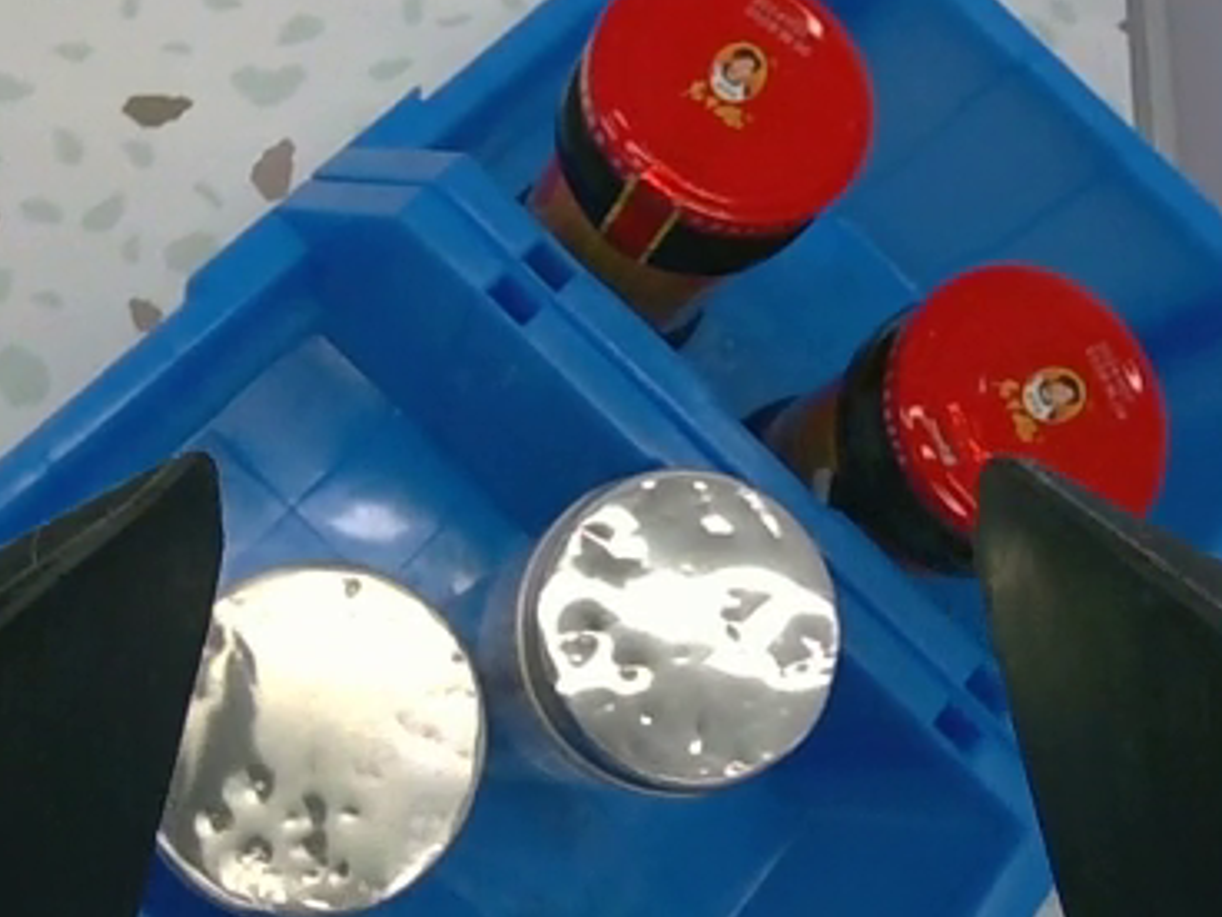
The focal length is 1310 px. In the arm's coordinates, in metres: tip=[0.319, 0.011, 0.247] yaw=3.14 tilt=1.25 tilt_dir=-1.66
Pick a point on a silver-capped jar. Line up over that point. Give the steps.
Silver-capped jar: pixel (333, 735)
Spot straight below the gripper: (401, 686)
Error right in the image ≈ -0.024 m
Error up in the image ≈ -0.022 m
Image right, in the arm's axes = (cos(yaw), sin(yaw)) = (cos(3.14), sin(3.14)) = (-1.000, 0.002)
Image up, in the arm's axes = (-sin(yaw), cos(yaw)) = (-0.002, -1.000)
Move = error right · image right + error up · image up = -0.024 · (-1.000, 0.002) + (-0.022) · (-0.002, -1.000) = (0.024, 0.022) m
New position = tip + move = (0.319, 0.011) + (0.024, 0.022) = (0.343, 0.033) m
Length of the move = √(0.024² + 0.022²) = 0.033 m
Lined up before the move (within 0.02 m)? 0.033 ≥ 0.02, so no
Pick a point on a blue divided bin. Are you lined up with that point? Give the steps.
Blue divided bin: pixel (393, 370)
Spot straight below the gripper: (401, 686)
Error right in the image ≈ -0.010 m
Error up in the image ≈ 0.082 m
Image right, in the arm's axes = (cos(yaw), sin(yaw)) = (cos(3.14), sin(3.14)) = (-1.000, 0.002)
Image up, in the arm's axes = (-sin(yaw), cos(yaw)) = (-0.002, -1.000)
Move = error right · image right + error up · image up = -0.010 · (-1.000, 0.002) + 0.082 · (-0.002, -1.000) = (0.010, -0.082) m
New position = tip + move = (0.319, 0.011) + (0.010, -0.082) = (0.329, -0.071) m
Length of the move = √(0.010² + (-0.082)²) = 0.083 m
Lined up (within 0.02 m)? 0.083 ≥ 0.02, so no
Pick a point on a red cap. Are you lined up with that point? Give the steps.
Red cap: pixel (1014, 363)
Spot straight below the gripper: (401, 686)
Error right in the image ≈ 0.114 m
Error up in the image ≈ 0.057 m
Image right, in the arm's axes = (cos(yaw), sin(yaw)) = (cos(3.14), sin(3.14)) = (-1.000, 0.002)
Image up, in the arm's axes = (-sin(yaw), cos(yaw)) = (-0.002, -1.000)
Move = error right · image right + error up · image up = 0.114 · (-1.000, 0.002) + 0.057 · (-0.002, -1.000) = (-0.114, -0.057) m
New position = tip + move = (0.319, 0.011) + (-0.114, -0.057) = (0.205, -0.046) m
Length of the move = √((-0.114)² + (-0.057)²) = 0.127 m
Lined up (within 0.02 m)? 0.127 ≥ 0.02, so no
